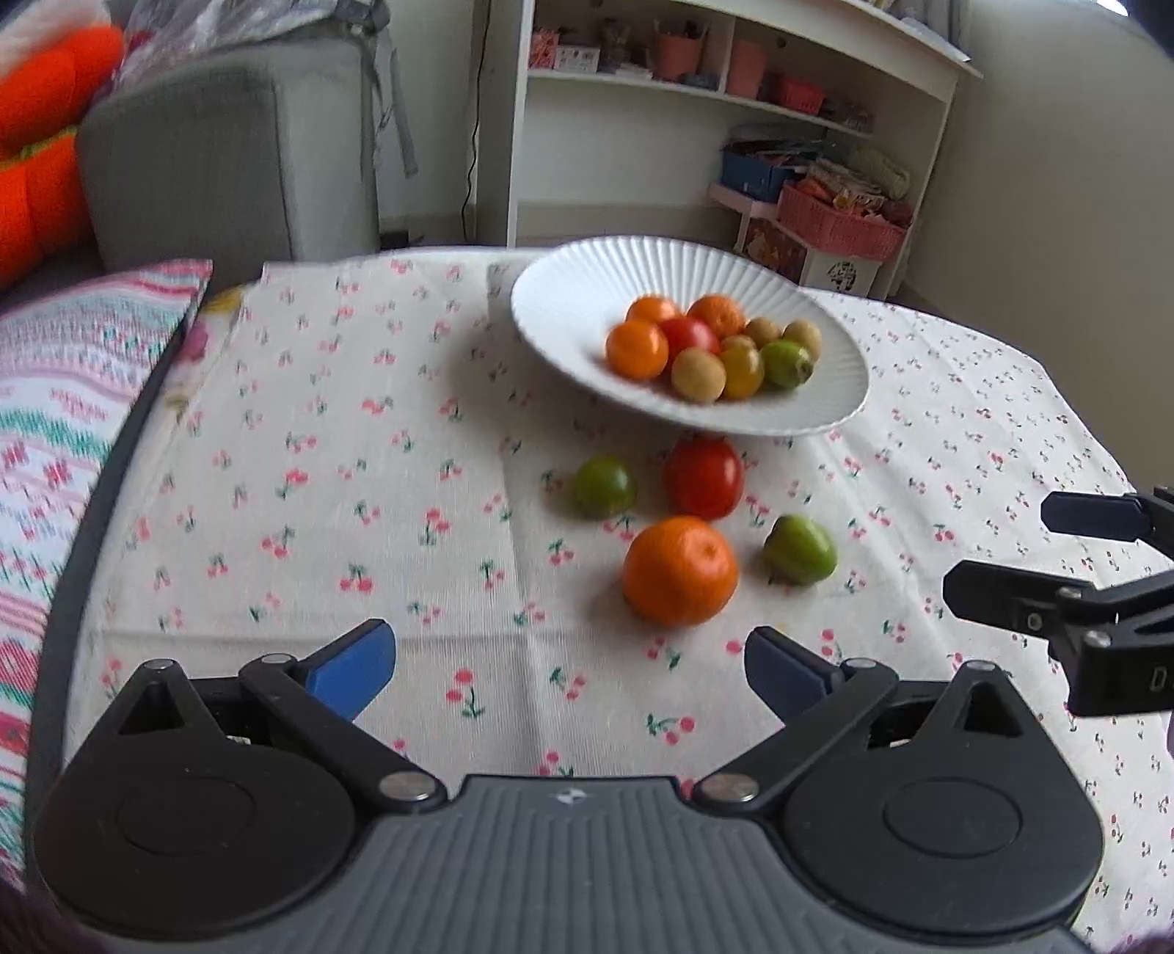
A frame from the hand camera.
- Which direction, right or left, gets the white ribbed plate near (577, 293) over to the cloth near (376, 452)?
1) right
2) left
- 2)
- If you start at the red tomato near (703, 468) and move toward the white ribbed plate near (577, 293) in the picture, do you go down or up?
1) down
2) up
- 2)
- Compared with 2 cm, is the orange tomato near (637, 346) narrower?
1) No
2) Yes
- 1)
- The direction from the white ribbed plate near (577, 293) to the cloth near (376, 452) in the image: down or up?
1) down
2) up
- 1)
